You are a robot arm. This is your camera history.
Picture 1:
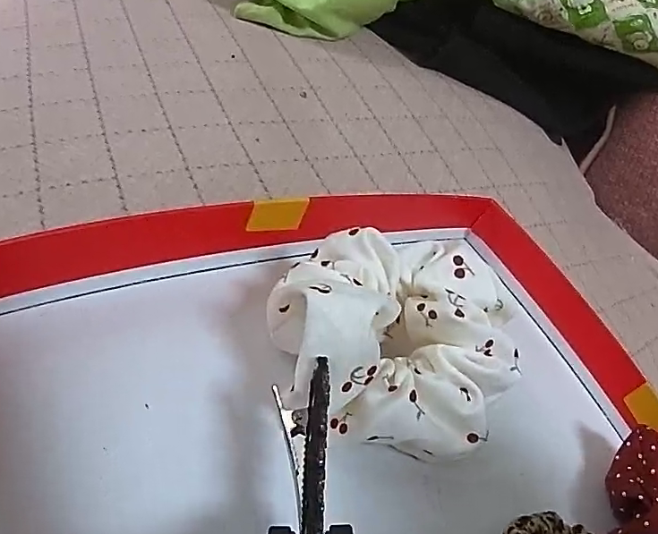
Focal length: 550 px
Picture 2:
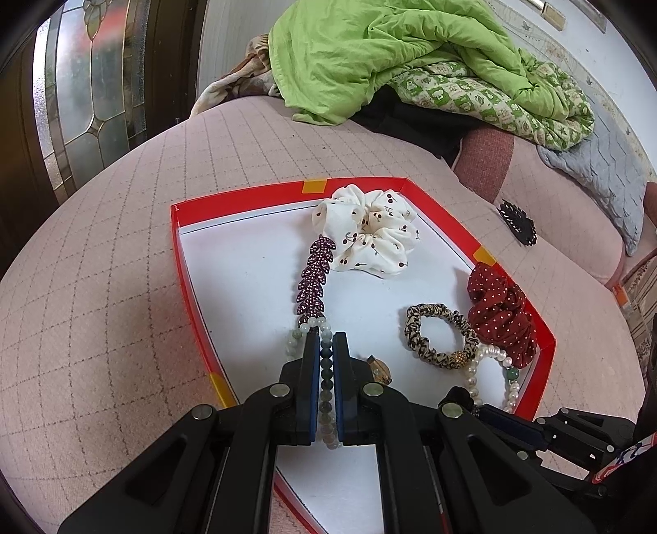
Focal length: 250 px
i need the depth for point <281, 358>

approximately 135 millimetres

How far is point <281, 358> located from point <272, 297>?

approximately 42 millimetres

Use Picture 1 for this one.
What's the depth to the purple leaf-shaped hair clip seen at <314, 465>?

approximately 123 millimetres

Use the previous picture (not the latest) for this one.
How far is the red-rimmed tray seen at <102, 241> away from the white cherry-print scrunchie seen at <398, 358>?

approximately 98 millimetres

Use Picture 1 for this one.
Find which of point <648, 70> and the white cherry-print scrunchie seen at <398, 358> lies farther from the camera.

point <648, 70>

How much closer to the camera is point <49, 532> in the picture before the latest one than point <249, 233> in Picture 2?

80 millimetres

